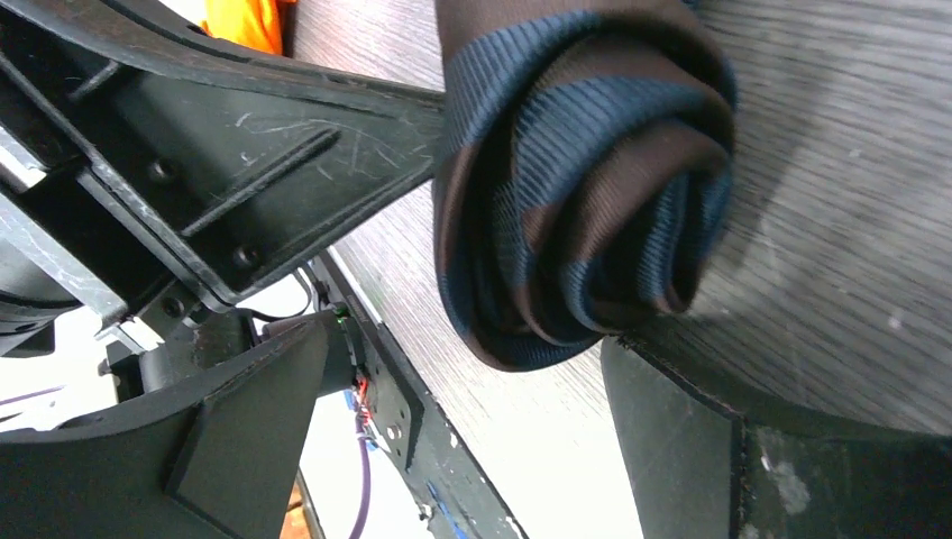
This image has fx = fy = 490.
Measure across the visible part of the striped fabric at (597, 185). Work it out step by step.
Actual span ≈ 5.8 cm
Endpoints: (435, 185), (730, 185)
Span in the image = 730 − 435 = 295 px
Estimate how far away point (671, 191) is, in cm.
8.9
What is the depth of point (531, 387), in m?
0.195
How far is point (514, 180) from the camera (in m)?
0.092
